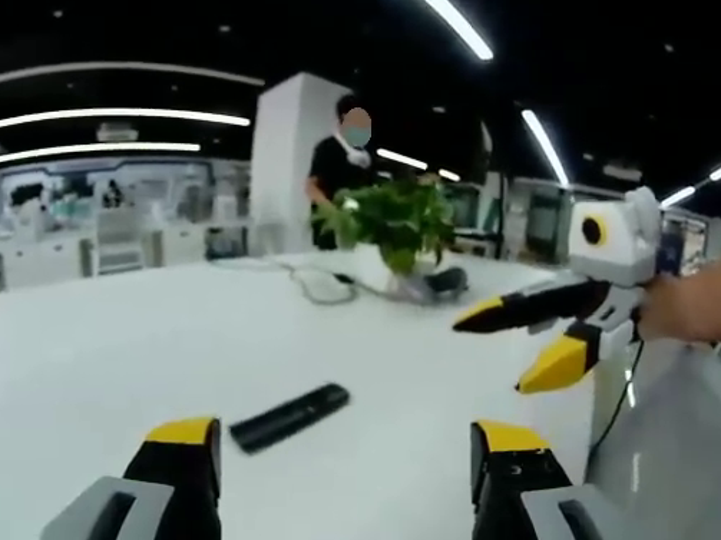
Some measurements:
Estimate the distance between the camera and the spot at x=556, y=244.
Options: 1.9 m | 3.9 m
3.9 m
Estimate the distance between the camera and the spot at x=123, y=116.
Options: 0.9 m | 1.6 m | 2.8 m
2.8 m
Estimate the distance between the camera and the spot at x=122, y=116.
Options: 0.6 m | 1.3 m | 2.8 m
2.8 m
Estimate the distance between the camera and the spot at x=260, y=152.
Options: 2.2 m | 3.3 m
3.3 m
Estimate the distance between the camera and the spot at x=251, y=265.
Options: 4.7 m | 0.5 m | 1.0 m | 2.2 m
1.0 m
